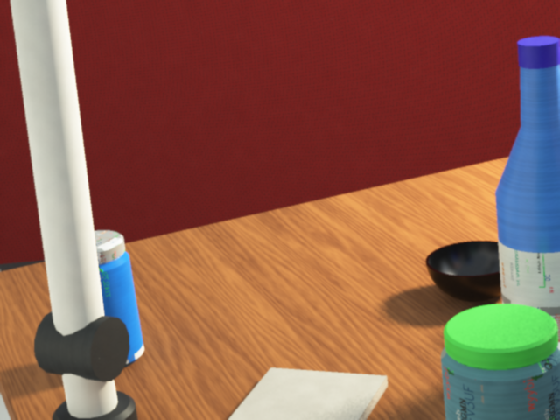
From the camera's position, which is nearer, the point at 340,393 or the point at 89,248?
the point at 89,248

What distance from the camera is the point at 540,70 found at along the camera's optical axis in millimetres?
972

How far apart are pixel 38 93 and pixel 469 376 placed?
0.387m

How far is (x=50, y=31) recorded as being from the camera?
39.09 inches

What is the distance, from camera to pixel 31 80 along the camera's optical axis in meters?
1.003

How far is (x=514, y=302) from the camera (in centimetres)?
102.4

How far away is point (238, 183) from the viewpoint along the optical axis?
4.030 metres

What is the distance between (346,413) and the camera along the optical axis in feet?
3.580

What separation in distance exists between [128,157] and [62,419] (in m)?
2.965

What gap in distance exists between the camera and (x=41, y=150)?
101.7 centimetres

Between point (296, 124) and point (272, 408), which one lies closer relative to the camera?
point (272, 408)

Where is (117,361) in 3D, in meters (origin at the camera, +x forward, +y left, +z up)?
(1.075, 0.130, -0.121)

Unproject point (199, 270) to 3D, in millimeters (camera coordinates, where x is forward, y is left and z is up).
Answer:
(1454, 87, -66)

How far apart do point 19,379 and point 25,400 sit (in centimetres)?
4.7

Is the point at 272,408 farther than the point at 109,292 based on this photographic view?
No

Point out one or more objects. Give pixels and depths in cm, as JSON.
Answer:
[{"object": "bowl", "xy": [466, 264], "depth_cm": 134.2}]

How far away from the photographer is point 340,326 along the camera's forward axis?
127.5 centimetres

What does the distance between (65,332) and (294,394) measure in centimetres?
20.5
